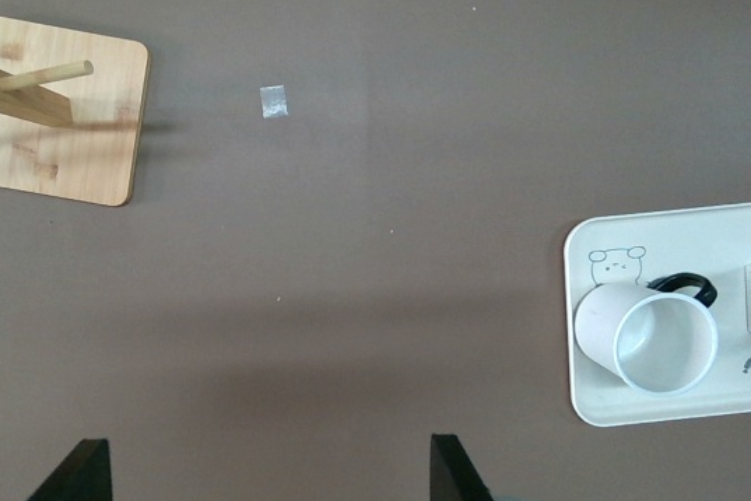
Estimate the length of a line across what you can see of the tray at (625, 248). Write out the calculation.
True span ≈ 21.8 cm
Opposite edges: (656, 213), (666, 418)
Span in pixels = √((666 − 656)² + (418 − 213)²) = 205 px
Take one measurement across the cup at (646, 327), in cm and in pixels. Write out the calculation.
True span ≈ 9.5 cm
Opposite edges: (645, 287), (648, 393)
Span in pixels = √((648 − 645)² + (393 − 287)²) = 106 px
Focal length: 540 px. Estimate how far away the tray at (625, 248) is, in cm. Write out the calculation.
Depth = focal length × true span ÷ span in pixels = 540 × 21.8 ÷ 205 = 57.4 cm
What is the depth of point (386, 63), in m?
0.528
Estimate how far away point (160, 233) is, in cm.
53.8
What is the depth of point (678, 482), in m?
0.577
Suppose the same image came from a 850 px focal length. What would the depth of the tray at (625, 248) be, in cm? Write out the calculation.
Depth = focal length × true span ÷ span in pixels = 850 × 21.8 ÷ 205 = 90.4 cm
